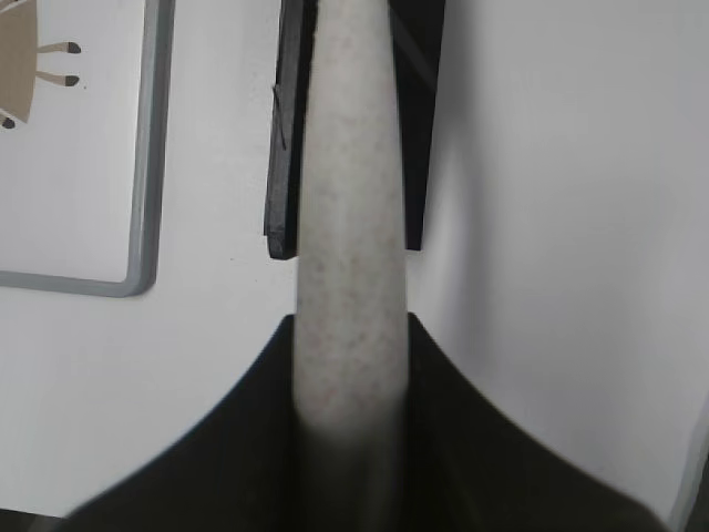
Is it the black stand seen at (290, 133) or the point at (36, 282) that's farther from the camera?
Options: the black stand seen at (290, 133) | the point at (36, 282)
the point at (36, 282)

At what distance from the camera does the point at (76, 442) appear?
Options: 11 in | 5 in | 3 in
11 in

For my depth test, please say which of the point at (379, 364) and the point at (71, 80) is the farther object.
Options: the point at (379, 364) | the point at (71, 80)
the point at (71, 80)

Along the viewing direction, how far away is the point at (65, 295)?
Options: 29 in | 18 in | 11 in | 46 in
11 in

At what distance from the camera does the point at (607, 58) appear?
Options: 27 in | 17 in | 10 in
10 in

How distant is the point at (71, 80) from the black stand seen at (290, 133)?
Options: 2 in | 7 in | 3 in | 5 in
7 in

